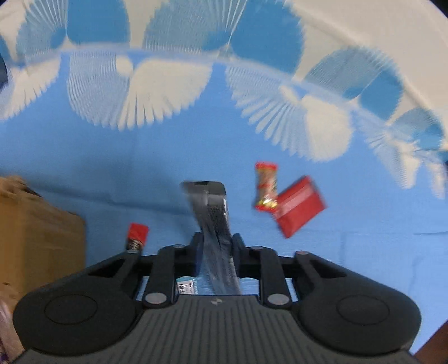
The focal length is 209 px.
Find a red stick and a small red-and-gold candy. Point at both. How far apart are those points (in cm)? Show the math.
Red stick: pixel (137, 235), depth ≈ 21.7 cm
Small red-and-gold candy: pixel (266, 186), depth ≈ 25.6 cm
Offset across the image ≈ 16.0 cm
Depth offset = 25.6 − 21.7 = 3.9 cm
Straight-line distance = √(offset across the image² + depth offset²) = √(16.0² + 3.9²) = 16.5 cm
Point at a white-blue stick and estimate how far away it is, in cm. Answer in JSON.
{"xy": [185, 285], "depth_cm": 20.7}
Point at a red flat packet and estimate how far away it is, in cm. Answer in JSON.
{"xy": [298, 210], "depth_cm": 25.8}
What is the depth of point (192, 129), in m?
0.271
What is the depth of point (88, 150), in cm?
23.6
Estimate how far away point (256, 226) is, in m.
0.246
